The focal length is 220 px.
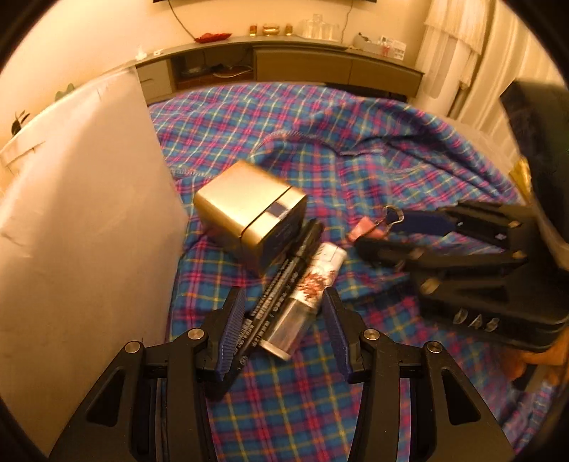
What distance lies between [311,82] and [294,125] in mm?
1249

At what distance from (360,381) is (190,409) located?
2.20 inches

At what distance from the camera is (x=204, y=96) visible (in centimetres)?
25.1

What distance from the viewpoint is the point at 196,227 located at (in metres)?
0.153

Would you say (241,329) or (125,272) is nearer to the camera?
(125,272)

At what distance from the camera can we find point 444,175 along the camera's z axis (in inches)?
7.57

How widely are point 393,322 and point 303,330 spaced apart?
63 mm

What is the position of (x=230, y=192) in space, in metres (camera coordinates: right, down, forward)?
(-0.029, -0.024, 0.119)

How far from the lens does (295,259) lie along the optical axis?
13.7 cm

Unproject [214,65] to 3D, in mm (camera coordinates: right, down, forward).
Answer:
(-427, -1098, 1055)

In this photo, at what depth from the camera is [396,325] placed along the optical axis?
0.124 meters

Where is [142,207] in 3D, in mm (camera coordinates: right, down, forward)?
(-67, -14, 90)

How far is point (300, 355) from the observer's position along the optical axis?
0.115m

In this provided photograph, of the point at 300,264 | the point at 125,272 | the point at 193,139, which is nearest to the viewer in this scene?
the point at 125,272

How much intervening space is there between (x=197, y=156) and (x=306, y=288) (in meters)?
0.166

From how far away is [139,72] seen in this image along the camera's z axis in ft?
2.566

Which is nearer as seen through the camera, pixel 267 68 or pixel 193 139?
pixel 193 139

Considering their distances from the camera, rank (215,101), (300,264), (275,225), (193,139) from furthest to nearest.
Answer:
1. (215,101)
2. (193,139)
3. (300,264)
4. (275,225)

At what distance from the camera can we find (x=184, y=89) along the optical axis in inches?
39.59

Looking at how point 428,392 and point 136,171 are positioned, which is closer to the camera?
point 428,392

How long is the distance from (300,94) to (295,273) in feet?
0.849

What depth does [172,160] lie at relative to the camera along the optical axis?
20.1 centimetres

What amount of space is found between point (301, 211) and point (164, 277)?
3.59 inches
